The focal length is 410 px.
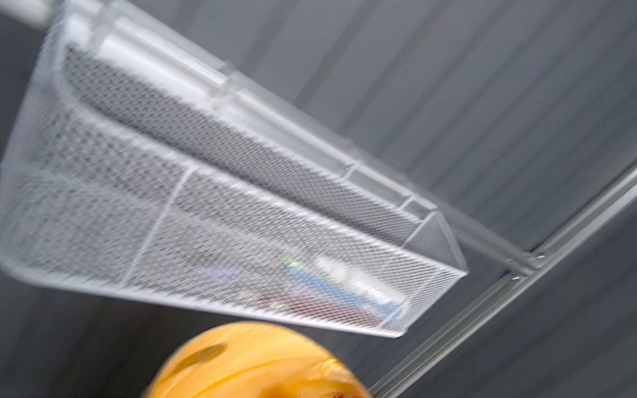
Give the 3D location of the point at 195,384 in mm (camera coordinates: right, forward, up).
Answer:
(-123, 397, -175)

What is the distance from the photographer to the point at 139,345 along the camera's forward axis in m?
0.515

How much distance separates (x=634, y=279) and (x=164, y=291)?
71.0cm

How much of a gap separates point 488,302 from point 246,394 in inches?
21.04

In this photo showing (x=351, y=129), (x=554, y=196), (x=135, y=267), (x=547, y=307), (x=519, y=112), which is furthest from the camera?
(x=547, y=307)

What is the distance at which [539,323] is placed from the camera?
710 mm

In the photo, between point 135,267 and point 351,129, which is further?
point 351,129

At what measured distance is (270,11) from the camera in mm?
324

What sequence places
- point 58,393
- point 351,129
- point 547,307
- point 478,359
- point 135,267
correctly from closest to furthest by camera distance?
point 135,267 → point 351,129 → point 58,393 → point 547,307 → point 478,359

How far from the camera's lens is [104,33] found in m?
0.263

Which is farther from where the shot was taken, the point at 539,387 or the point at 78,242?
the point at 539,387

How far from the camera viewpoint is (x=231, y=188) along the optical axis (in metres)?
0.237

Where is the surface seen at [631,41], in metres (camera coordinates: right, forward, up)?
(0.355, 0.475, 0.164)

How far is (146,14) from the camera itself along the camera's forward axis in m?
0.289

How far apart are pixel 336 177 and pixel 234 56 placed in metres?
0.135

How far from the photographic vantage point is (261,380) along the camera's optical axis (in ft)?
1.431

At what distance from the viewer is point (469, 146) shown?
1.622 ft

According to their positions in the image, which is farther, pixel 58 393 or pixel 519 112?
pixel 58 393

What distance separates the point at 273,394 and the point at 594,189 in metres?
0.604

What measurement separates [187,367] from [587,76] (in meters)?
0.525

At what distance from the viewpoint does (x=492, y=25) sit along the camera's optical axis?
0.397 metres

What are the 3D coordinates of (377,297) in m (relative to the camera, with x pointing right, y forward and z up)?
(0.066, 0.444, -0.104)

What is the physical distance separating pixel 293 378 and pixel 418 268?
0.182 meters
